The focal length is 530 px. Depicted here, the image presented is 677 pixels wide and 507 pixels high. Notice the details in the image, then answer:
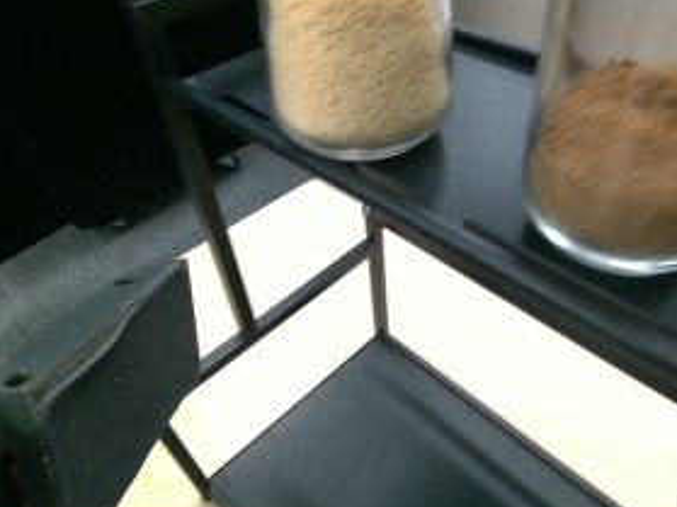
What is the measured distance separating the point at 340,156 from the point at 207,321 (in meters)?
0.368

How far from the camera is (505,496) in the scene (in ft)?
1.277

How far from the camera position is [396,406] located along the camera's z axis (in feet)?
1.484

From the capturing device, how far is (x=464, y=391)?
0.451m

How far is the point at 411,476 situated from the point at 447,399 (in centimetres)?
7.5

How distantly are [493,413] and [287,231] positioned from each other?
0.319 metres

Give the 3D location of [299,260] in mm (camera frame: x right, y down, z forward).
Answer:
(-41, 8, 599)

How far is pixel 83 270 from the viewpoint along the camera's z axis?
5.460ft

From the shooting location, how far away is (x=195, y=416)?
47.1 centimetres

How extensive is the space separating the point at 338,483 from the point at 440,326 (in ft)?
0.587

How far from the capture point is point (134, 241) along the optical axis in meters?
1.731

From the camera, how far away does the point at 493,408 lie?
0.444 meters

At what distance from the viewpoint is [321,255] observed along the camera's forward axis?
60.0cm

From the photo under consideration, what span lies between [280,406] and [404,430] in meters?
0.110

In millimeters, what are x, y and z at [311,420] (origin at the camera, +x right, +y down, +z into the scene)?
(-21, 141, 451)

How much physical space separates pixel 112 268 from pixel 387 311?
137.7 cm

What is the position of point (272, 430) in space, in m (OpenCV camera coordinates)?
(-0.053, 0.147, 0.447)

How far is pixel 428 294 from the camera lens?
54.5 centimetres
